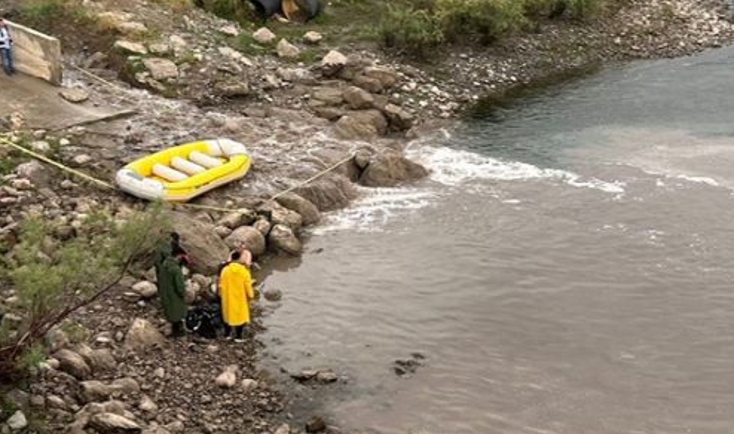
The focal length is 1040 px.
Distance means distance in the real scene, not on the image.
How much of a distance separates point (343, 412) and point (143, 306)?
3.50m

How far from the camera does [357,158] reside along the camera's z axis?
20.6 meters

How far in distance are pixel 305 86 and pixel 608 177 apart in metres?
7.75

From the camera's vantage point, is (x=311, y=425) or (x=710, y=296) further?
(x=710, y=296)

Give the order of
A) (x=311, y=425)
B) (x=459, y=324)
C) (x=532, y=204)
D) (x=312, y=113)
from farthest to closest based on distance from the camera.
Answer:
(x=312, y=113), (x=532, y=204), (x=459, y=324), (x=311, y=425)

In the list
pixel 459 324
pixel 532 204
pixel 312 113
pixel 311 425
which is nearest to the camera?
pixel 311 425

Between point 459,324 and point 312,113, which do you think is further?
point 312,113

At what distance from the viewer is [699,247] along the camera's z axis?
1769 centimetres

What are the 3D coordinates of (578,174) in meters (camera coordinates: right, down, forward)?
(4.30, -0.87, 21.21)

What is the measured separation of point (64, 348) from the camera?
1292cm

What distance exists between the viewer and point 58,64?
75.5 ft

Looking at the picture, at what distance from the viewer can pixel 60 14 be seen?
26332mm

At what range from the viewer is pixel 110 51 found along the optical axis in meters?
24.8

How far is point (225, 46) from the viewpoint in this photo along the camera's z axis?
1031 inches

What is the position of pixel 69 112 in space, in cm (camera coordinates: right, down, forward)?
(-627, -221, 2180)

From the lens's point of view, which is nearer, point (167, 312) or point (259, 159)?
point (167, 312)

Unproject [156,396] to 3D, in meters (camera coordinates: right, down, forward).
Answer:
(-2.58, 2.18, 12.84)

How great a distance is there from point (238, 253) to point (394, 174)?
667 cm

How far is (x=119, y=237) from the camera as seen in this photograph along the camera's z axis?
44.5 feet

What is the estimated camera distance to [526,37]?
3038 centimetres

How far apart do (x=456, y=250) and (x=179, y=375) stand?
19.6 feet

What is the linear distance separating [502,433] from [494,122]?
13.1 metres

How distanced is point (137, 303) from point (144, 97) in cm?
937
